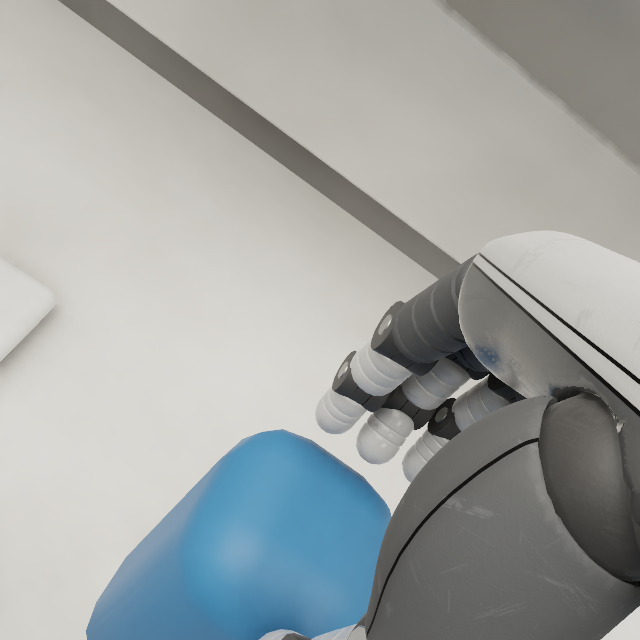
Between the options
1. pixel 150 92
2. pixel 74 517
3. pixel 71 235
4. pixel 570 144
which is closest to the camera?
pixel 74 517

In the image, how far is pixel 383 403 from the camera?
250mm

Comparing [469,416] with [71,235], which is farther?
[71,235]

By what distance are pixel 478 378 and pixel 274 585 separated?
11.5cm

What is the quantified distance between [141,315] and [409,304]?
544mm

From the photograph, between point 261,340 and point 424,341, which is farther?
point 261,340

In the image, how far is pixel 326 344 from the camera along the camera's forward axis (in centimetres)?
83.3

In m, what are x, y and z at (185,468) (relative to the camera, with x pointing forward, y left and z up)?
(0.622, 0.144, -0.159)

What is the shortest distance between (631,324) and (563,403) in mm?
18

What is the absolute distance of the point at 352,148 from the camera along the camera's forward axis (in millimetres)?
939

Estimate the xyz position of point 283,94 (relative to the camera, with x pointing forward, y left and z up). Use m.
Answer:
(0.914, 0.057, 0.353)

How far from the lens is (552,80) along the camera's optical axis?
3.262 ft

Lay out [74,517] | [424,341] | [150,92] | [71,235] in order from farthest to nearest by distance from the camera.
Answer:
[150,92]
[71,235]
[74,517]
[424,341]

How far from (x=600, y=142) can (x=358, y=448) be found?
0.741 metres

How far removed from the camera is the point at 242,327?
2.524ft

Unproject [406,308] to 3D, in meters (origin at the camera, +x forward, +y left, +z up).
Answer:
(0.213, -0.032, 0.004)

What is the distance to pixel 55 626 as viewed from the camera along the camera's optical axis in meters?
0.488

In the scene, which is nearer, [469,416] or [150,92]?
[469,416]

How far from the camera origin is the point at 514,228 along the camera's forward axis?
3.110 feet

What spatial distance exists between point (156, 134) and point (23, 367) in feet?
1.467

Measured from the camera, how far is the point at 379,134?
35.85 inches

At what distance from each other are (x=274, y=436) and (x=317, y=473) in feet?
0.083

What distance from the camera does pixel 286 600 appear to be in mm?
212
